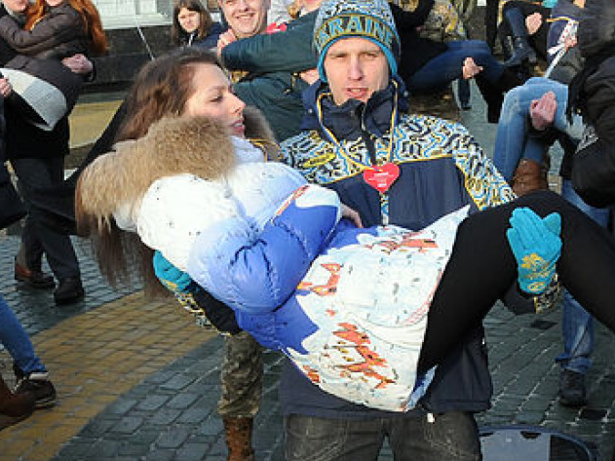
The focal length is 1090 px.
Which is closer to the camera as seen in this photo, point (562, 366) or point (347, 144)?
point (347, 144)

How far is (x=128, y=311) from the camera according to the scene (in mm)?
7409

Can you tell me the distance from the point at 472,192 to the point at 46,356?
13.8ft

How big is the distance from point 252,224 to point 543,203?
697 millimetres

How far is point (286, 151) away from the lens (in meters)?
3.21

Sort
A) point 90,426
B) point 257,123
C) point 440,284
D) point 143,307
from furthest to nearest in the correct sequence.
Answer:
point 143,307 > point 90,426 > point 257,123 > point 440,284

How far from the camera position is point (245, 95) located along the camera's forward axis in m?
5.07

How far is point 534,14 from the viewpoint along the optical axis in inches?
356

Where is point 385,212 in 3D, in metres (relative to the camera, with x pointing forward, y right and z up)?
(3.01, 0.21, 0.05)

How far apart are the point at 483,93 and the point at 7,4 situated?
3.21m

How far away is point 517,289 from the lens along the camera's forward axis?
2797 mm

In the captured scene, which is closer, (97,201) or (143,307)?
(97,201)

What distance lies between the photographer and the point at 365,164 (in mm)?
3040

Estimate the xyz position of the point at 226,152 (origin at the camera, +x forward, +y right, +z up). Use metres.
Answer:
(2.76, -0.20, 0.20)

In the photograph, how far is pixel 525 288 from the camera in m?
2.63

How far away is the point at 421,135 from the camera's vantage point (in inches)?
120

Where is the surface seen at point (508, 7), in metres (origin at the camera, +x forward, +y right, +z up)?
(10.44, 1.86, 2.08)

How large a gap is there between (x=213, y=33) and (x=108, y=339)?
2523 mm

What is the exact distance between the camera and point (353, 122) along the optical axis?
307cm

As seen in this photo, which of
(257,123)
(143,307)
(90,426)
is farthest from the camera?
(143,307)

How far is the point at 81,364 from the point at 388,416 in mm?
3811

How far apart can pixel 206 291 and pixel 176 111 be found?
53cm

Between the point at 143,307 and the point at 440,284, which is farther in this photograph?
the point at 143,307
